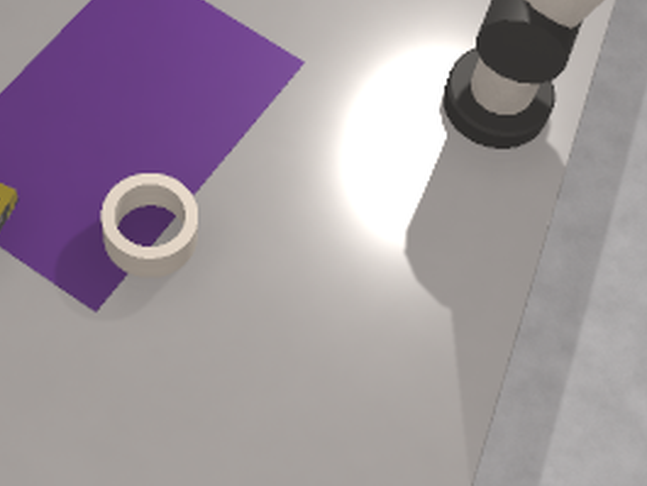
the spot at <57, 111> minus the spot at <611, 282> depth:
-79 centimetres
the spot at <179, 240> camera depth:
125 centimetres
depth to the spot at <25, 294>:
125 centimetres
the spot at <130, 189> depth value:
127 centimetres
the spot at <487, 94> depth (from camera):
136 centimetres
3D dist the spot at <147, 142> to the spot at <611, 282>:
109 centimetres
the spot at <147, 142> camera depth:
135 centimetres
